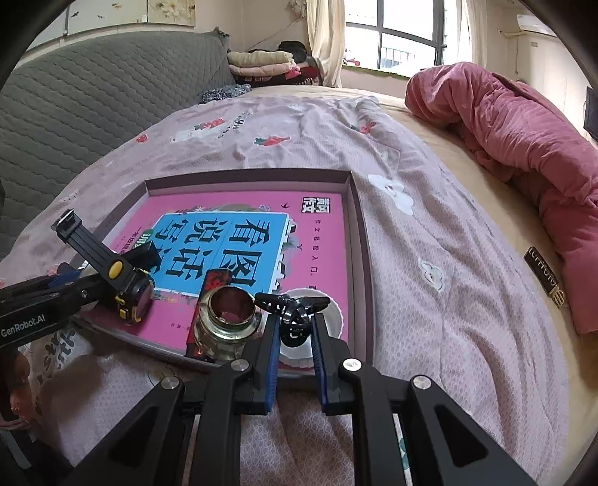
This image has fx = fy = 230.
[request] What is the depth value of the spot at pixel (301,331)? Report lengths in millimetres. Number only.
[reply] 116
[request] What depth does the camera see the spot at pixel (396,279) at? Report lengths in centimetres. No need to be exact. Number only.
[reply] 17
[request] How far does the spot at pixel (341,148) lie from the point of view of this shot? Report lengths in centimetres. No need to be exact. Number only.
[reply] 38
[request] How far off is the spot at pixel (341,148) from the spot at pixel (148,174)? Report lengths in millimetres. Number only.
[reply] 375
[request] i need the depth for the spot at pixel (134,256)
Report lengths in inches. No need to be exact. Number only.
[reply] 7
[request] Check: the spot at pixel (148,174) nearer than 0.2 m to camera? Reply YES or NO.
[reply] NO
